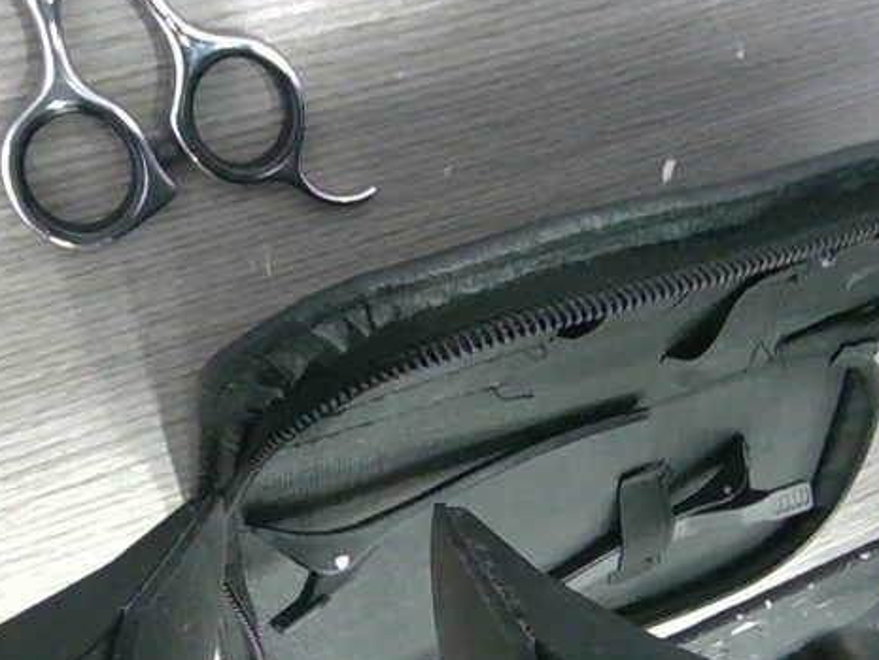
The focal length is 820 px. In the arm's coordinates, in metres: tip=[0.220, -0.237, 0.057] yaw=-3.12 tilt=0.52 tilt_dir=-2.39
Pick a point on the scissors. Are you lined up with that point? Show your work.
Scissors: pixel (201, 48)
Where the gripper would land: (245, 402)
Gap right in the image ≈ -0.005 m
Gap up in the image ≈ 0.074 m
Image right, in the arm's axes = (cos(yaw), sin(yaw)) = (cos(-3.12), sin(-3.12)) = (-1.000, -0.022)
Image up, in the arm's axes = (-sin(yaw), cos(yaw)) = (0.022, -1.000)
Move = gap right · image right + gap up · image up = -0.005 · (-1.000, -0.022) + 0.074 · (0.022, -1.000) = (0.007, -0.074) m
New position = tip + move = (0.220, -0.237) + (0.007, -0.074) = (0.227, -0.311) m
Distance to move = √(0.007² + (-0.074)²) = 0.074 m
Lined up (within 0.02 m)? 0.074 ≥ 0.02, so no
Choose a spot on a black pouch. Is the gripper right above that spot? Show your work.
Black pouch: pixel (596, 375)
Where the gripper would land: (245, 402)
Gap right in the image ≈ 0.088 m
Gap up in the image ≈ -0.004 m
Image right, in the arm's axes = (cos(yaw), sin(yaw)) = (cos(-3.12), sin(-3.12)) = (-1.000, -0.022)
Image up, in the arm's axes = (-sin(yaw), cos(yaw)) = (0.022, -1.000)
Move = gap right · image right + gap up · image up = 0.088 · (-1.000, -0.022) + (-0.004) · (0.022, -1.000) = (-0.088, 0.002) m
New position = tip + move = (0.220, -0.237) + (-0.088, 0.002) = (0.132, -0.235) m
Distance to move = √((-0.088)² + 0.002²) = 0.088 m
Lined up (within 0.02 m)? 0.088 ≥ 0.02, so no
